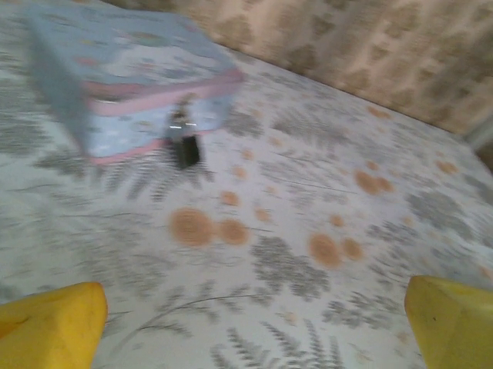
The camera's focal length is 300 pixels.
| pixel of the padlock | (x=186, y=148) |
